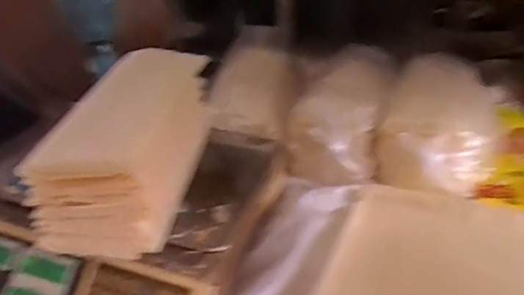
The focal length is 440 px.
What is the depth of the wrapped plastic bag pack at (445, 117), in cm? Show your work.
Edges: (462, 60), (418, 190)
Real size ≈ 20.1 cm
Size in the image = √((462 − 418)² + (190 − 60)²) = 137 px
Depth = focal length × real size ÷ size in the image = 440 × 20.1 ÷ 137 = 64.6 cm
